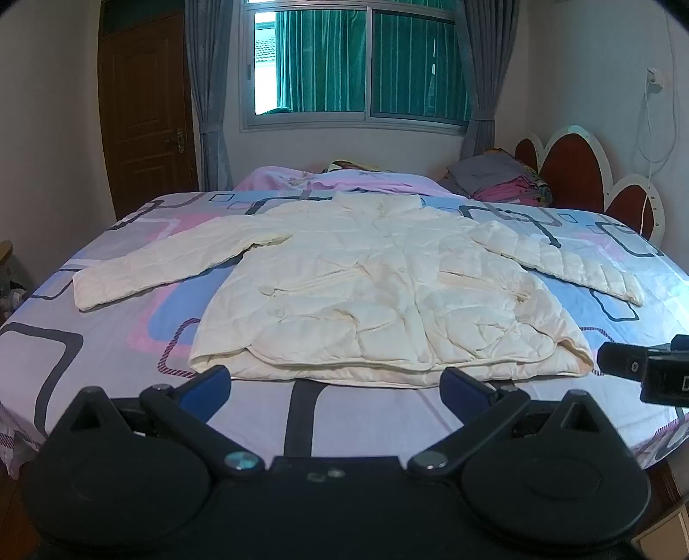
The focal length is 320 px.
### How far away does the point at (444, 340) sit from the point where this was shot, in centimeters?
35.6 centimeters

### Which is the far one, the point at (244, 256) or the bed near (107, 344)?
the point at (244, 256)

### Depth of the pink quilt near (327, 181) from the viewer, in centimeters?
108.6 centimeters

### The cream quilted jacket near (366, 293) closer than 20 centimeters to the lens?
no

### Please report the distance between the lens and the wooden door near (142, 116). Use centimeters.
175.9 centimeters

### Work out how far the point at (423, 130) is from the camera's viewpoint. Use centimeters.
202.0 centimeters

